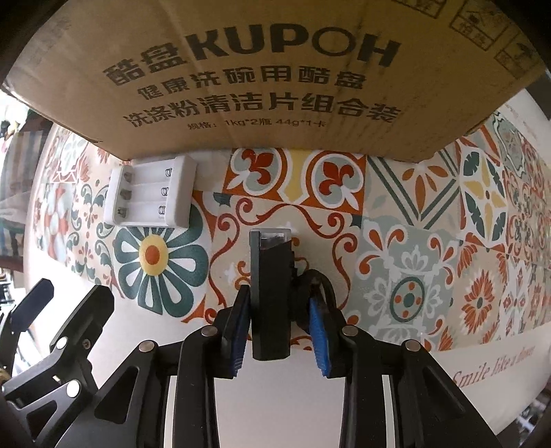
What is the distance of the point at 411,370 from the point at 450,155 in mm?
172

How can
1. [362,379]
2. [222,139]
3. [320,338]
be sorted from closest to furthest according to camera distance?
[362,379]
[320,338]
[222,139]

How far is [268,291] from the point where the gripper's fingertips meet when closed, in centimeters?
3.1

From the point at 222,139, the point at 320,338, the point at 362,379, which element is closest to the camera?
the point at 362,379

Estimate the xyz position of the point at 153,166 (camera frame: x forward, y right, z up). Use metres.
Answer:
(0.128, -0.091, 0.051)

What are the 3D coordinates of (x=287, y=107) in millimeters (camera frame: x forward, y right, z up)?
(81, 4, 57)

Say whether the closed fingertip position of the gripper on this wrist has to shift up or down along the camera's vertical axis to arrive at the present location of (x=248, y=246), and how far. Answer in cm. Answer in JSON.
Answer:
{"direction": "up", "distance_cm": 3.1}

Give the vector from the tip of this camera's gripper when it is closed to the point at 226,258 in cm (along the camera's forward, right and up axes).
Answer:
(0.2, -3.4, 2.3)

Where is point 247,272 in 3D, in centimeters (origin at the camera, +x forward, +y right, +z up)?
(13.0, -2.0, -2.2)

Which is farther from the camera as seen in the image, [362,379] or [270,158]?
[270,158]

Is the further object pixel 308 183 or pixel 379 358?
pixel 308 183

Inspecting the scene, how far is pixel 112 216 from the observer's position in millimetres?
121

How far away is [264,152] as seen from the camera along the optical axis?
0.436ft

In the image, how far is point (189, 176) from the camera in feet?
0.414

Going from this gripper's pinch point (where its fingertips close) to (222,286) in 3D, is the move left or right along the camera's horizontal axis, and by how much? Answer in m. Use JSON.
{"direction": "left", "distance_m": 0.037}

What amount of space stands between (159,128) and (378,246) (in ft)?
0.494

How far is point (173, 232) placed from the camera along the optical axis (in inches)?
5.28

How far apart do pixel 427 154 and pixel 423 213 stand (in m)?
0.043

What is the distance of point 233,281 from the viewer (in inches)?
5.14

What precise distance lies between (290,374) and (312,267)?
7.8cm

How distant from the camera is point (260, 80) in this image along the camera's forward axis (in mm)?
63

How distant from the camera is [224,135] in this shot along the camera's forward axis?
11.0cm

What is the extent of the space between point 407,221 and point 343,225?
48 millimetres

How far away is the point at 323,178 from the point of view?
0.131 m

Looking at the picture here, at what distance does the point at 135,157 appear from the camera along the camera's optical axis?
0.418 feet

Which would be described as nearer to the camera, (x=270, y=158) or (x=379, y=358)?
(x=379, y=358)

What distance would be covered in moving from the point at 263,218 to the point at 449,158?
0.536 ft
